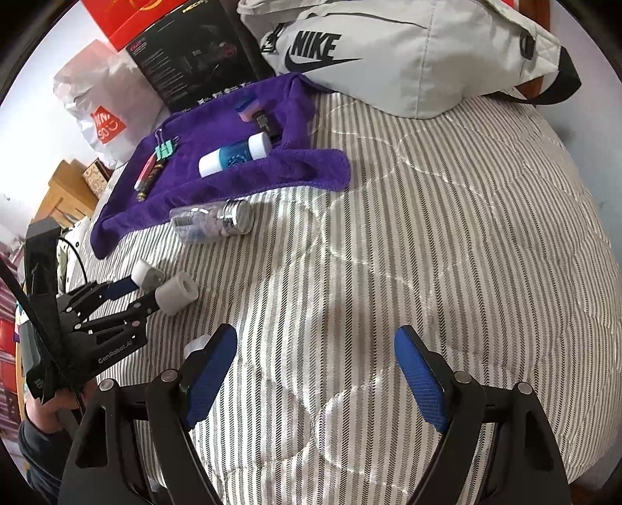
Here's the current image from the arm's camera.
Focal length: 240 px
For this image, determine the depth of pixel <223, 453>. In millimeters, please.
roughly 137 mm
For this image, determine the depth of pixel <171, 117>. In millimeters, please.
roughly 319 mm
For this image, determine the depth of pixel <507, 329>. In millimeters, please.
roughly 125 mm
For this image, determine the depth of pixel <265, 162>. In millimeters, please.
roughly 188 mm
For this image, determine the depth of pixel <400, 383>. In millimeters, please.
roughly 134 mm
